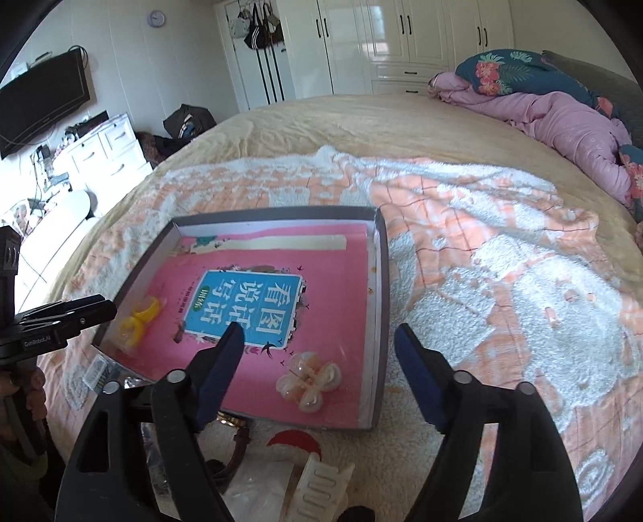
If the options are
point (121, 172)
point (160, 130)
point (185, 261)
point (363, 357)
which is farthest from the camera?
point (160, 130)

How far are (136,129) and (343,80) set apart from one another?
1957mm

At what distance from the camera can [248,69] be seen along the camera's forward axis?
236.1 cm

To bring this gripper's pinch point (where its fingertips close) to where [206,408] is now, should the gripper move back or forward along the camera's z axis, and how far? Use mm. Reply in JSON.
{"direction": "back", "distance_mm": 65}

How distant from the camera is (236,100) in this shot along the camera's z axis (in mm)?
2697

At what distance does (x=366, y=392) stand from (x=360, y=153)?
1.535ft

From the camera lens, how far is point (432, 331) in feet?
0.62

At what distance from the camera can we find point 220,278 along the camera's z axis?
26.9 centimetres

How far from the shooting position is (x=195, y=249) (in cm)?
32.0

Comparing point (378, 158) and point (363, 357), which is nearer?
point (363, 357)

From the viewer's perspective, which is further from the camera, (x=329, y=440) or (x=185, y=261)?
(x=185, y=261)

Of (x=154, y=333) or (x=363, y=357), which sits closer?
(x=363, y=357)

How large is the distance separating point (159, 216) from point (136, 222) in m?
0.07

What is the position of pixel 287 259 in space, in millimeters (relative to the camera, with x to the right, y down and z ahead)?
(-37, -5, 280)

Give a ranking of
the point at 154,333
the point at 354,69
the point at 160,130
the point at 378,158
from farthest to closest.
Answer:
the point at 354,69, the point at 160,130, the point at 378,158, the point at 154,333

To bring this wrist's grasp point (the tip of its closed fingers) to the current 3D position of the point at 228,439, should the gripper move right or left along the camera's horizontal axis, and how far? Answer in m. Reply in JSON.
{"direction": "left", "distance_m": 0.074}

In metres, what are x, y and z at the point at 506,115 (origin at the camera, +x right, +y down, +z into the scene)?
(0.854, -0.683, 0.723)

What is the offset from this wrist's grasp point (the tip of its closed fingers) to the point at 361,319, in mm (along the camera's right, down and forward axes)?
(37, 13, 88)

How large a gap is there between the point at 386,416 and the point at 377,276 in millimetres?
138

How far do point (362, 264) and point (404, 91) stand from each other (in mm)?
2485

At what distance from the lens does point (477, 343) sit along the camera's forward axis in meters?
0.17

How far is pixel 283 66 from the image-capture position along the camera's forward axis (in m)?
2.32

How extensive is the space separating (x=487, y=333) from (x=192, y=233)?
0.39 m

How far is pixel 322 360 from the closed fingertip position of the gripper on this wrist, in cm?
7.7

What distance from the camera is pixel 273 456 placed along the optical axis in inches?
5.49

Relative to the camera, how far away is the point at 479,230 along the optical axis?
24.1 centimetres

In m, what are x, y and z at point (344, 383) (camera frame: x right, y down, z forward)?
(0.019, 0.093, 0.177)
